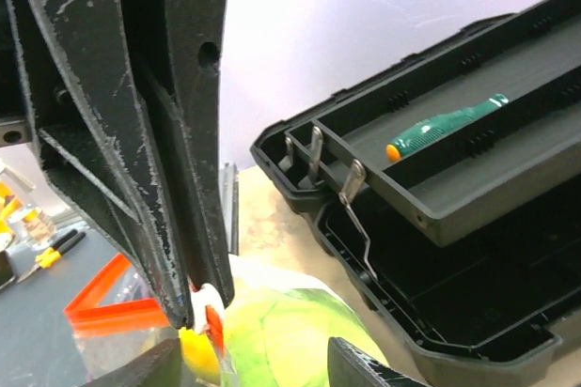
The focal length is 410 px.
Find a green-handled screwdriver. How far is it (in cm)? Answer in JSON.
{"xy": [438, 126], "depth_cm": 25.9}
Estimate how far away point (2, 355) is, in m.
0.589
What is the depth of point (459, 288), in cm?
34.4
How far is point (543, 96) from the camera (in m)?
0.259
